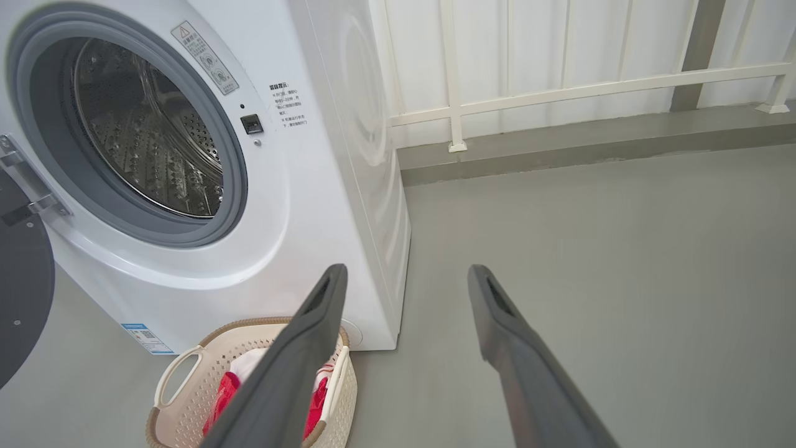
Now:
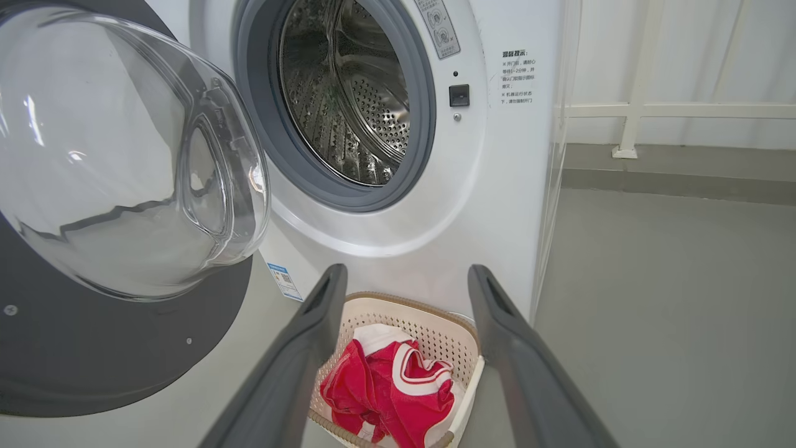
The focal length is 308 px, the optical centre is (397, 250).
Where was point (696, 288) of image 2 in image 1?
[520, 243]
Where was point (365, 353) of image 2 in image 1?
[241, 381]
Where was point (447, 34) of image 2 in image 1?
[223, 74]
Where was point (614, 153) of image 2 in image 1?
[449, 148]
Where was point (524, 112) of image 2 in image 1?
[305, 132]
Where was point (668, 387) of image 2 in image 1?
hidden
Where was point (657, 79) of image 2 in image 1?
[466, 83]
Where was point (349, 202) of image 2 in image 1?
[188, 238]
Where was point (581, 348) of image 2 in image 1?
[442, 315]
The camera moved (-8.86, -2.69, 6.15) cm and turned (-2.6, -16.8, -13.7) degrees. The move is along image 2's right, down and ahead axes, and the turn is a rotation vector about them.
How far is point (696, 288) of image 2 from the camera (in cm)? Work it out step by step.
Same point in image 1: (520, 243)
Lens distortion: too large to triangulate
Depth by eye ≈ 64.0 cm
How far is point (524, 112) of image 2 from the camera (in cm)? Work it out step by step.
Same point in image 1: (305, 132)
Lens distortion: small
With the camera's turn undone = (305, 132) rotated by (2.6, 16.8, 13.7) degrees = (428, 112)
Shift in x = 428 − 524 = -96 px
Pixels from centre = 428 − 397 = 31 px
Depth = (focal length × move right − pixels from centre × move ahead) / shift = (308 × (-8.86) − 31 × 6.15) / (-96) = (-2728.88 − 190.65) / (-96) = -2919.53 / (-96) = 30.4 cm
